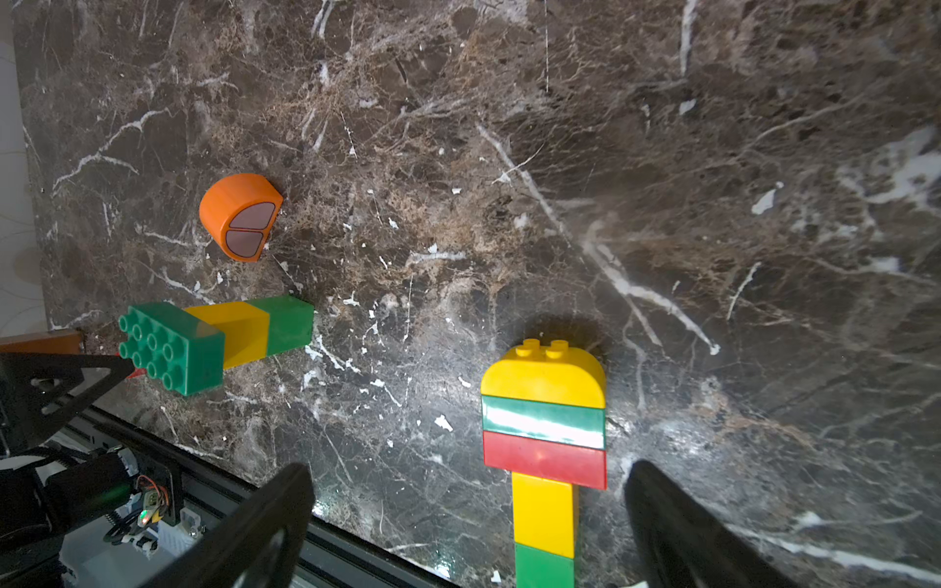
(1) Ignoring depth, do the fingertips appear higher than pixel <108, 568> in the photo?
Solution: Yes.
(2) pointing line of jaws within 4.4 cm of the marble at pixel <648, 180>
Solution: no
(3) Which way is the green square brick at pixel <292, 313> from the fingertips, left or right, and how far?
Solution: Estimate: 13.9 cm to the left.
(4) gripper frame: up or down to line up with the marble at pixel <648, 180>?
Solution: Go up.
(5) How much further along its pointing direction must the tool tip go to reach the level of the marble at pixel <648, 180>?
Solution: That'd be 11.2 cm.
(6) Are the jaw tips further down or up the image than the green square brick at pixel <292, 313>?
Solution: In the image, the jaw tips appear further down.
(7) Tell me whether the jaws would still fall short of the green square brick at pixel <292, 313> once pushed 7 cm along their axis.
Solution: yes
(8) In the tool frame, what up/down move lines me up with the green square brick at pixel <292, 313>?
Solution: Move 4.0 cm down.
